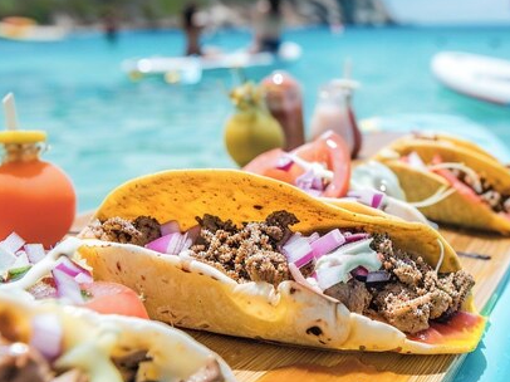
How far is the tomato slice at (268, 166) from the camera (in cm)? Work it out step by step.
Edges: (241, 169), (303, 171)
Physical span ≈ 4.2 cm
Span in pixels = √((303 − 241)² + (171 − 169)²) = 62 px
Focal length ≈ 740 px
Depth = focal length × physical span ÷ span in pixels = 740 × 4.2 ÷ 62 = 50.1 cm
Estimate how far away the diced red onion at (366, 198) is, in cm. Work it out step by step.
Edges: (349, 191), (385, 202)
Physical span ≈ 2.4 cm
Span in pixels = √((385 − 349)² + (202 − 191)²) = 38 px
Depth = focal length × physical span ÷ span in pixels = 740 × 2.4 ÷ 38 = 46.7 cm
